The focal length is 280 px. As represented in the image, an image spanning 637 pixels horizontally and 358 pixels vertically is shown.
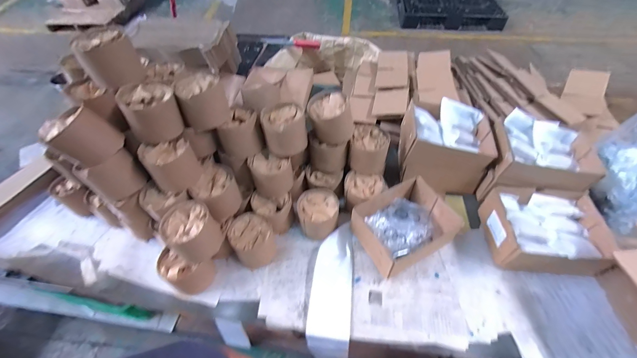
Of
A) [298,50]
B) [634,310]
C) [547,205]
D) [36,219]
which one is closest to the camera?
[634,310]

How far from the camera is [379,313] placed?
551 millimetres

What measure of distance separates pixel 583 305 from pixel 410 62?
2.460ft

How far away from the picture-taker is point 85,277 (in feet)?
2.025

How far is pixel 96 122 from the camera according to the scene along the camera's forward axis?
1.728 feet

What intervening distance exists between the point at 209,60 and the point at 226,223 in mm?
630

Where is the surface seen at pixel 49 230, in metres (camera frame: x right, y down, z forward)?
(-0.682, 0.132, 0.703)

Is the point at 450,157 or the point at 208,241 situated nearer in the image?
the point at 208,241

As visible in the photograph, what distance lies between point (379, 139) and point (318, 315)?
1.320 ft

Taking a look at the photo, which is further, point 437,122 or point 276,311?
point 437,122

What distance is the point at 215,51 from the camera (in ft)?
3.116

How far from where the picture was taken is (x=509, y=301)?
0.540m

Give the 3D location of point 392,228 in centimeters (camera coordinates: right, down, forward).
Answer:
(16.1, 10.9, 60.6)

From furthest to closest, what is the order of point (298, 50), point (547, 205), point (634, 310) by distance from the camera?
point (298, 50) → point (547, 205) → point (634, 310)

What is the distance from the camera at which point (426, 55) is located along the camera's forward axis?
0.894 metres

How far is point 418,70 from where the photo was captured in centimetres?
85.6

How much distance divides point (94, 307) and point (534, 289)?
4.248 ft

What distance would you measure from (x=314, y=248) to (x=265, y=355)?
773 mm

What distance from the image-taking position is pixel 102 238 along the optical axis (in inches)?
27.08

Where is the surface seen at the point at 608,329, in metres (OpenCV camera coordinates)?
(0.528, 0.273, 0.504)

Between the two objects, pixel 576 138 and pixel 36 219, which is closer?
pixel 576 138

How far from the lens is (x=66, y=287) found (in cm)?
63.1

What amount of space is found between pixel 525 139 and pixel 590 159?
12.9 centimetres
